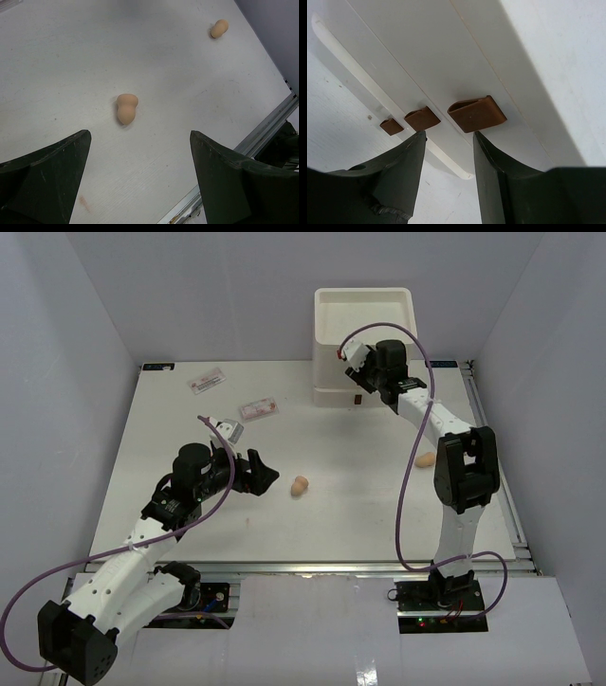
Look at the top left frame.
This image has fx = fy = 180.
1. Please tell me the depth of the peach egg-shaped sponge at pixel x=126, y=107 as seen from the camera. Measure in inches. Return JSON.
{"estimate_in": 12.7}
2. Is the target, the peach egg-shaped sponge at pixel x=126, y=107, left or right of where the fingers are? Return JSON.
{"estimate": "left"}
